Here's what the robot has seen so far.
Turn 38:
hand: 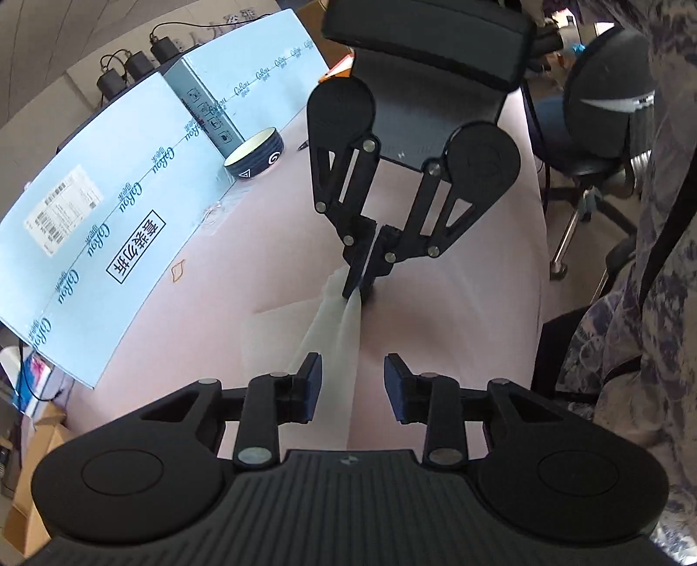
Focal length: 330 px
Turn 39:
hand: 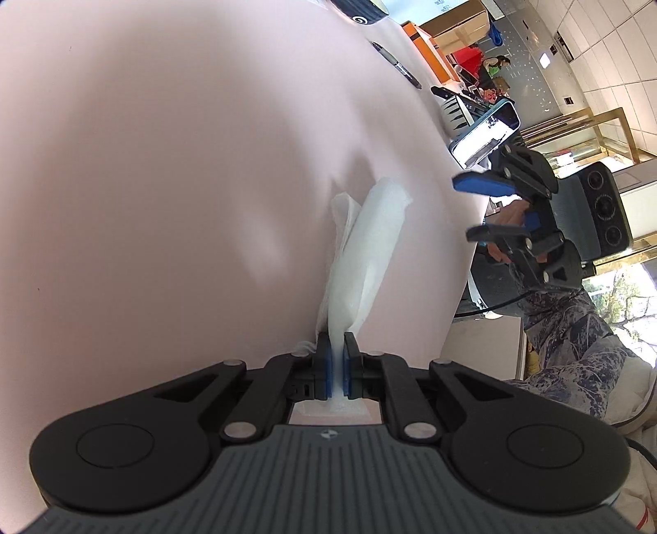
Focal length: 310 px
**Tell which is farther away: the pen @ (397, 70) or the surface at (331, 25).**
The pen @ (397, 70).

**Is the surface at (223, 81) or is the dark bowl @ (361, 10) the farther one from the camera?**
The dark bowl @ (361, 10).

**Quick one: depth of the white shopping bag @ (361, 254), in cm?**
17.6 cm.

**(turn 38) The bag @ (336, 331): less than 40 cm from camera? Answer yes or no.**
Yes.

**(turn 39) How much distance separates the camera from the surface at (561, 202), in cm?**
21.9 cm.

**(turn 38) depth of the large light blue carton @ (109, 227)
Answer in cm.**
40.0 cm.

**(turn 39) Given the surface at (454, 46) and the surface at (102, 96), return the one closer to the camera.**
The surface at (102, 96).

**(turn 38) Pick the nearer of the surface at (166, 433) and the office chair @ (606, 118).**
The surface at (166, 433).

